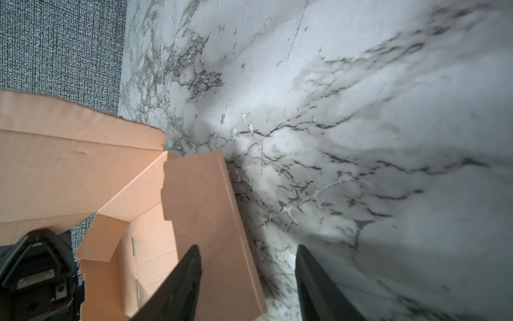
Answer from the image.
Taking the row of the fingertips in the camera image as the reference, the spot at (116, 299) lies below it.
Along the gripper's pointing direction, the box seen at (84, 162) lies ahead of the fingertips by 1.8 in.
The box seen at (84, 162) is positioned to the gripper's left.
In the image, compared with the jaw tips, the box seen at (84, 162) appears higher.
